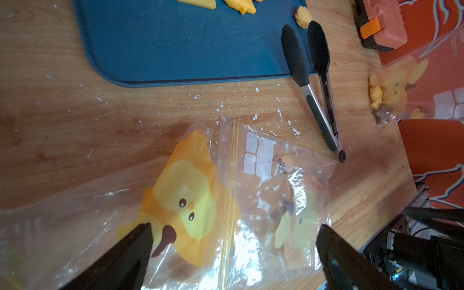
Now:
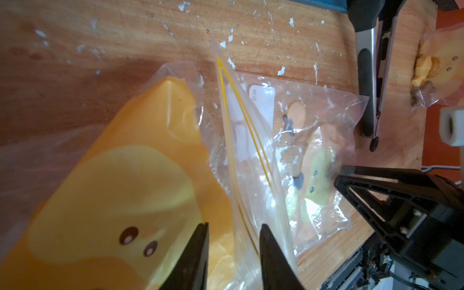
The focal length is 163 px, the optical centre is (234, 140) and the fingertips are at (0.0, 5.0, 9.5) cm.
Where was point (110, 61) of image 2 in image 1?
[165, 128]
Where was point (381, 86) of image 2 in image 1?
[333, 115]
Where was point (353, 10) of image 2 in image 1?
[294, 76]
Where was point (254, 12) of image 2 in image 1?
[233, 90]
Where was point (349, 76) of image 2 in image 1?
[307, 111]
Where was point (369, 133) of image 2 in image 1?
[334, 148]
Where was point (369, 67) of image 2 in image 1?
[315, 105]
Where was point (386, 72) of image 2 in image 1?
[333, 105]
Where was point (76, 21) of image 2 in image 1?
[152, 114]
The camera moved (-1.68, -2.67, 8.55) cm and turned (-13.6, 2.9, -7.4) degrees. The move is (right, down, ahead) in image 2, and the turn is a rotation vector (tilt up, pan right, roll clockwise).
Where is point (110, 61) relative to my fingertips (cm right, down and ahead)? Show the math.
Same point in image 1: (165, 128)
Lens distortion: small
Without the rotation = (165, 128) rotated by (13.6, -2.9, 7.4) degrees = (156, 77)
Shift in x = 156 - 110 = 46 px
Pixels from centre = 156 - 234 = -78 px
Depth = (focal length * move right - pixels from centre * move ahead) / shift = (163 * (-1.68) - (-78) * 8.55) / 46 = (-273.84 - (-666.9)) / 46 = 393.06 / 46 = 8.5 cm
Right of the camera ~ -6.6 cm
Down from the camera ~ -3.9 cm
From the fingertips = (right, down, depth) - fingertips = (-6.6, -3.9, 8.5) - (0.0, 5.0, 9.5) = (-6.6, -8.9, -1.0) cm
Is that point where the fingertips would close? no
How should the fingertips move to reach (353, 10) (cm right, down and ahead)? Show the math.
Same point in image 1: (294, 76)
Lens distortion: small
Without the rotation = (294, 76) rotated by (13.6, -2.9, 7.4) degrees = (303, 37)
Shift in x = 303 - 353 = -50 px
Pixels from centre = 303 - 234 = 69 px
Depth = (focal length * move right - pixels from centre * move ahead) / shift = (163 * (-1.68) - 69 * 8.55) / (-50) = (-273.84 - 589.95) / (-50) = -863.79 / (-50) = 17.3 cm
Right of the camera ~ 12.6 cm
Down from the camera ~ -13.0 cm
From the fingertips = (right, down, depth) - fingertips = (12.6, -13.0, 17.3) - (0.0, 5.0, 9.5) = (12.6, -18.0, 7.8) cm
Is that point where the fingertips would close? no
